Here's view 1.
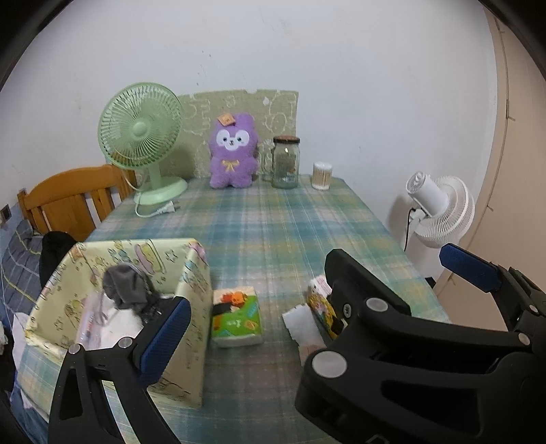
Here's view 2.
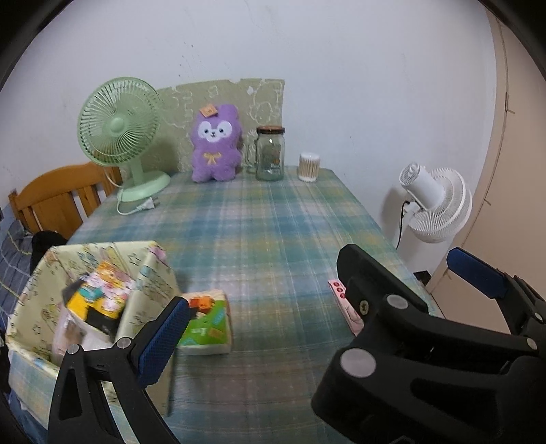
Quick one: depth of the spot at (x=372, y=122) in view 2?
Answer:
About 0.558m.
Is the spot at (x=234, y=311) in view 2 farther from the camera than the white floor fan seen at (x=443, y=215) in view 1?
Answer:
No.
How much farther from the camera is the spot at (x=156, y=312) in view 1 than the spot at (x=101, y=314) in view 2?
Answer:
0.045m.
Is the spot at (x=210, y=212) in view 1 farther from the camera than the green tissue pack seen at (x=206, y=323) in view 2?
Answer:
Yes.
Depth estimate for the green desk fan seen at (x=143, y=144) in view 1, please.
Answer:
About 0.371m.
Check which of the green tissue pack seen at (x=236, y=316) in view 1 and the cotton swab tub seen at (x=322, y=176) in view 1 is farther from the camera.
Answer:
The cotton swab tub.
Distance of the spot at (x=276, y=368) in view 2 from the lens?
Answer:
About 0.182m.
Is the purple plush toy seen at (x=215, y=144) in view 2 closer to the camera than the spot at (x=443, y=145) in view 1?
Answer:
Yes.
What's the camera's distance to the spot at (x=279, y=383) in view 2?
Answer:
About 0.170m.
